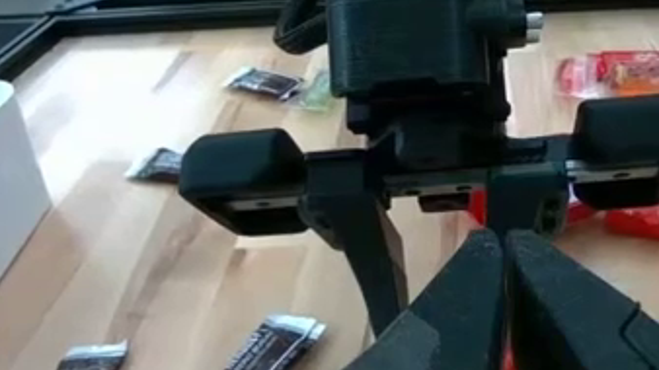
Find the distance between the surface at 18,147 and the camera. 41.5 cm
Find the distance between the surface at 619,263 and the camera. 32.2 cm
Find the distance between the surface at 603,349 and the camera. 6.2 cm
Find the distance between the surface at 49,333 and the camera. 35.9 cm
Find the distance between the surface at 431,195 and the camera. 25.0 cm
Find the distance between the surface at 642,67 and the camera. 45.6 cm
